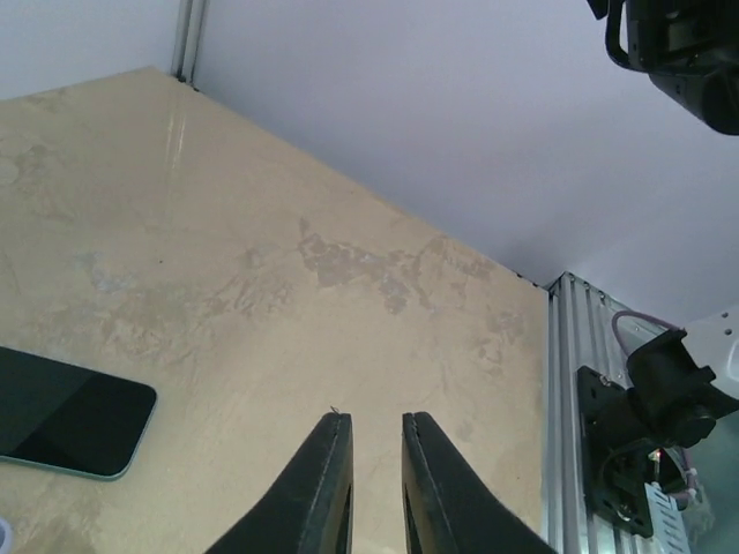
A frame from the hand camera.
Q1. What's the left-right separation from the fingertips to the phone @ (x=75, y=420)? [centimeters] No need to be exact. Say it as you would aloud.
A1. Left by twenty centimetres

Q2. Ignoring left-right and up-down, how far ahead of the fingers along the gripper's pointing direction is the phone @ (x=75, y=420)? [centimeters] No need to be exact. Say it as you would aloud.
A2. Sixteen centimetres

